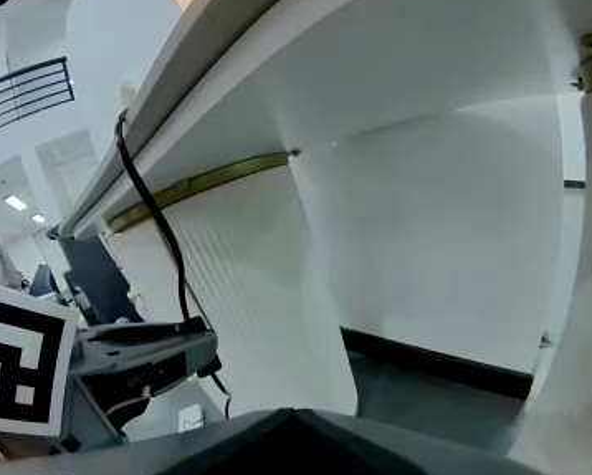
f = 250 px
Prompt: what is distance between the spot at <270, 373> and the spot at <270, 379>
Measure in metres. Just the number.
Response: 0.017

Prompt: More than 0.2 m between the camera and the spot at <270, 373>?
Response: yes

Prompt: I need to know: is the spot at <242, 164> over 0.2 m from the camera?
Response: yes

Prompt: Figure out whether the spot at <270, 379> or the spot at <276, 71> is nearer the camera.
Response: spot at <276, 71>

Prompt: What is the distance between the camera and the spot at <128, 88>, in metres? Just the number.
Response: 1.307

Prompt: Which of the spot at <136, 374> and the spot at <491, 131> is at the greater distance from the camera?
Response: spot at <491, 131>

